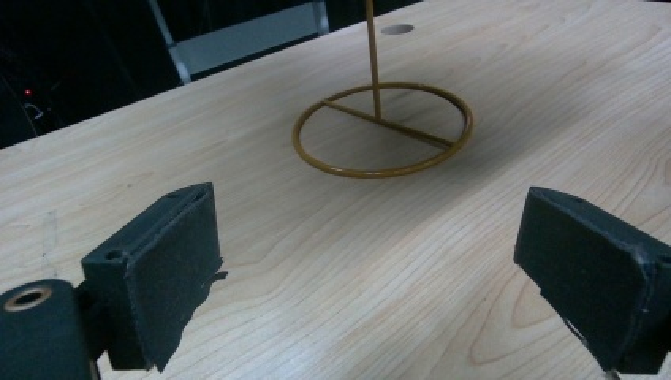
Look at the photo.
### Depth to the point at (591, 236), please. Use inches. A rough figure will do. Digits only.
3

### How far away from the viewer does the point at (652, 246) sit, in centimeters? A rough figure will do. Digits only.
6

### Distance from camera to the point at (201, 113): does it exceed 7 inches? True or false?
True.

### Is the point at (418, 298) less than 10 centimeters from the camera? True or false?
False.

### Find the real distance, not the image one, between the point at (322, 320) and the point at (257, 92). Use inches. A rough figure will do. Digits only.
12

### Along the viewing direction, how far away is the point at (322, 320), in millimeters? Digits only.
177

